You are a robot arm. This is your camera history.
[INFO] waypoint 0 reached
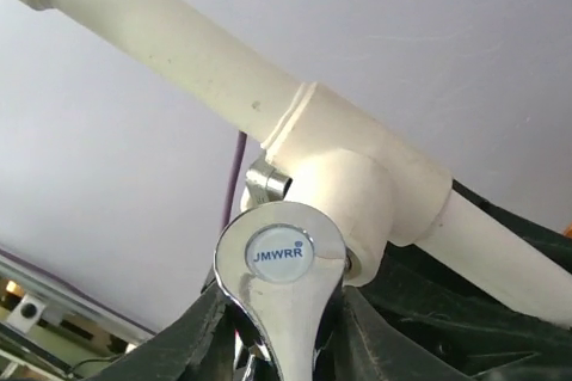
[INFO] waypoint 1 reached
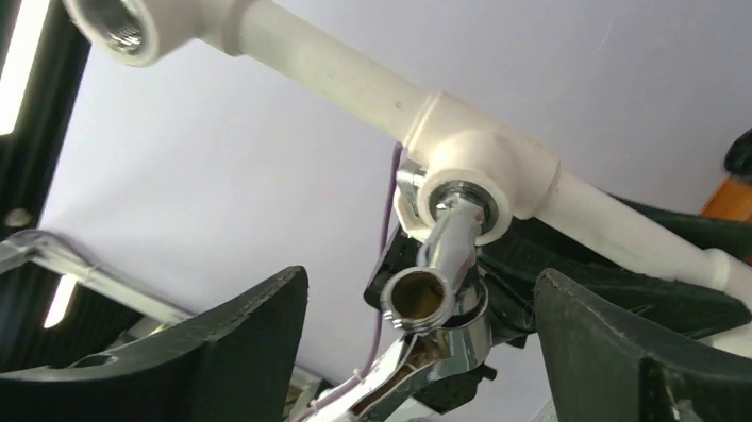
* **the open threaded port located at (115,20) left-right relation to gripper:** Left
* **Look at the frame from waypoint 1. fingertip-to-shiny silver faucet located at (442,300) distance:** 0.018 metres
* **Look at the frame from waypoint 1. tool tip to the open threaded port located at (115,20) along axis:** 0.082 metres
